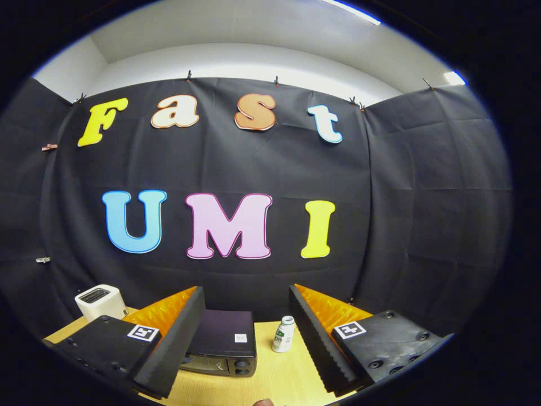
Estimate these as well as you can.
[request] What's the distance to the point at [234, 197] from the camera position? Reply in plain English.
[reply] The estimated depth of the point at [234, 197] from the camera is 0.792 meters.
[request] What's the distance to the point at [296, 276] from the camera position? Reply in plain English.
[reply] The estimated depth of the point at [296, 276] from the camera is 0.837 meters.
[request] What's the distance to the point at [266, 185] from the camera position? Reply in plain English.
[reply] The estimated depth of the point at [266, 185] from the camera is 0.834 meters.
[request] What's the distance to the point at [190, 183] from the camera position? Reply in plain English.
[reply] The estimated depth of the point at [190, 183] from the camera is 0.745 meters.
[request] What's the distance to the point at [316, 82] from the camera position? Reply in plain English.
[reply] The estimated depth of the point at [316, 82] from the camera is 1.039 meters.
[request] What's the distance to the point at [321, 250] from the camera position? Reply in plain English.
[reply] The estimated depth of the point at [321, 250] from the camera is 0.882 meters.
